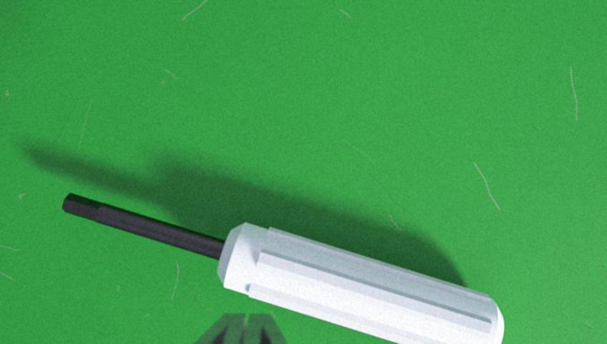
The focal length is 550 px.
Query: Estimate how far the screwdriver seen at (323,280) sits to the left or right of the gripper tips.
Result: right 0.6in
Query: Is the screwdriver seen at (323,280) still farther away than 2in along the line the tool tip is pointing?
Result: no
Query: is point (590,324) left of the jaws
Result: no
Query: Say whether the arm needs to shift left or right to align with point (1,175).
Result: left
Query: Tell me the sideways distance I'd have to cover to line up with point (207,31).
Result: left 0.7in
